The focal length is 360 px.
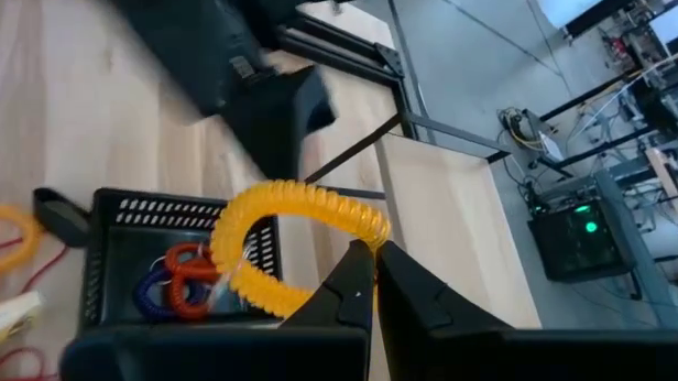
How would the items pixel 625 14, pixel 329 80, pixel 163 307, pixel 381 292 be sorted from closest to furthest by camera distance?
1. pixel 381 292
2. pixel 163 307
3. pixel 329 80
4. pixel 625 14

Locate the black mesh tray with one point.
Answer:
(131, 209)

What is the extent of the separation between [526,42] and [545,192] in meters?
2.38

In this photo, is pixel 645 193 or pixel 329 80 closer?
pixel 329 80

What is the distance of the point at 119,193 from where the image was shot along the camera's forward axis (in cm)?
28.1

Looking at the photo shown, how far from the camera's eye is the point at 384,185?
1.129ft

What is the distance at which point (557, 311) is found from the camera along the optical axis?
2528mm

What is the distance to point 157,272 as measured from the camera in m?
0.32

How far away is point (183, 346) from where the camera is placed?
0.112 ft

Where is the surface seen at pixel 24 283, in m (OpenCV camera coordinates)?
(-0.237, 0.070, 0.266)

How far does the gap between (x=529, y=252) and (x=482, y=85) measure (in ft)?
5.22

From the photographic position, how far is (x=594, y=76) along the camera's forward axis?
16.636 feet

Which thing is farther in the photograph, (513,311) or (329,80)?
(329,80)

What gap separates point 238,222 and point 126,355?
0.234 feet

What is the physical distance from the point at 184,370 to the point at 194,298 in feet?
1.05

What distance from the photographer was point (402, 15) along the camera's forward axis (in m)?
2.88

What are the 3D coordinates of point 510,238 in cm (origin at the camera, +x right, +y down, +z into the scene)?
(20.9, 5.8, 43.3)

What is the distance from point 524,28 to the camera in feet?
14.94
